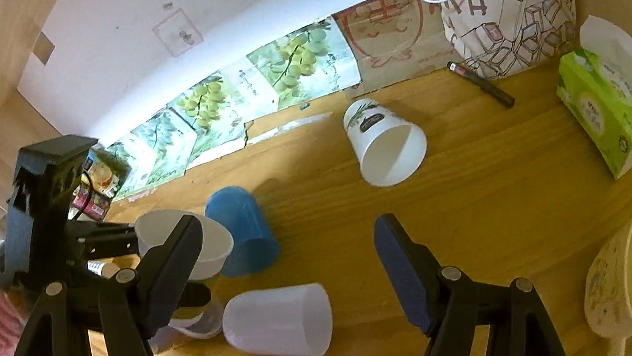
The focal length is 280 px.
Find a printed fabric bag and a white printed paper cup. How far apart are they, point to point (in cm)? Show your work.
Printed fabric bag: at (504, 12), depth ≈ 20.6 cm
White printed paper cup: at (383, 144), depth ≈ 24.7 cm
Difference in the image plane ≈ 20.5 cm
Depth difference = 24.7 − 20.6 = 4.1 cm
Distance = √(difference in the image plane² + depth difference²) = √(20.5² + 4.1²) = 20.9 cm
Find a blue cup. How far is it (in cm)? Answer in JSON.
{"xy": [243, 231], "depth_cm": 26.9}
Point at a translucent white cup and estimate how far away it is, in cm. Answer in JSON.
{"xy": [281, 319], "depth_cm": 18.4}
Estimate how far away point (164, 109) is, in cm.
52.8
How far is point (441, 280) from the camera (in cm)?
6.8
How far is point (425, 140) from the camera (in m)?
0.248
